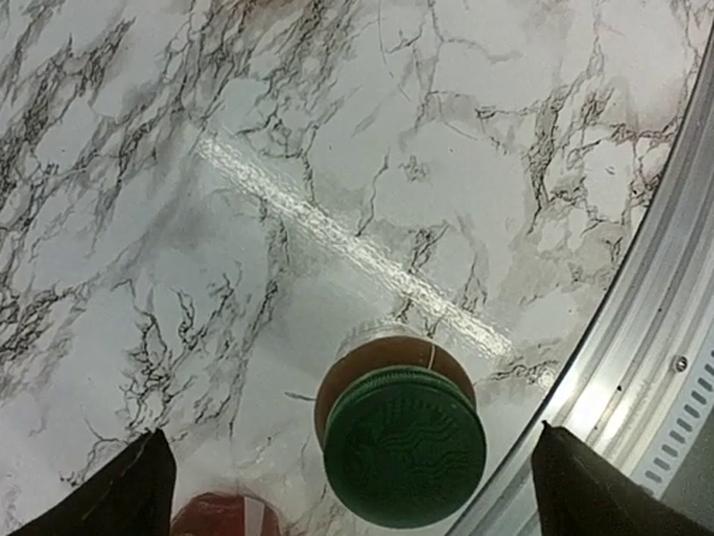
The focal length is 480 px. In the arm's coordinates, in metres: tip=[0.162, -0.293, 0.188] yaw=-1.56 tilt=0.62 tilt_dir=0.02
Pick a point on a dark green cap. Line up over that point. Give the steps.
Dark green cap: pixel (405, 439)
Spot straight below the gripper: (354, 448)
Error right in the image ≈ 0.012 m
Error up in the image ≈ 0.002 m
Image right, in the arm's axes = (cos(yaw), sin(yaw)) = (cos(-1.56), sin(-1.56)) = (0.011, -1.000)
Image up, in the arm's axes = (-sin(yaw), cos(yaw)) = (1.000, 0.011)
Move = error right × image right + error up × image up = 0.012 × (0.011, -1.000) + 0.002 × (1.000, 0.011) = (0.002, -0.012) m
Goal = tip + move = (0.162, -0.293) + (0.002, -0.012) = (0.164, -0.305) m
Distance to move = √(0.002² + (-0.012)²) = 0.012 m
Lined up to begin with (within 0.02 m)? 0.012 < 0.02, so yes
